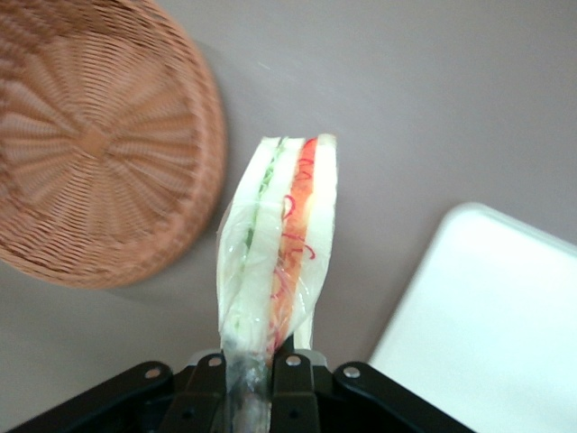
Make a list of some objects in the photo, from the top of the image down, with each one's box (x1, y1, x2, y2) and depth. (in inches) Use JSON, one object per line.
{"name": "brown wicker basket", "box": [0, 0, 226, 289], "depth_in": 14.5}
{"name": "white rectangular tray", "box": [370, 203, 577, 433], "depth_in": 15.7}

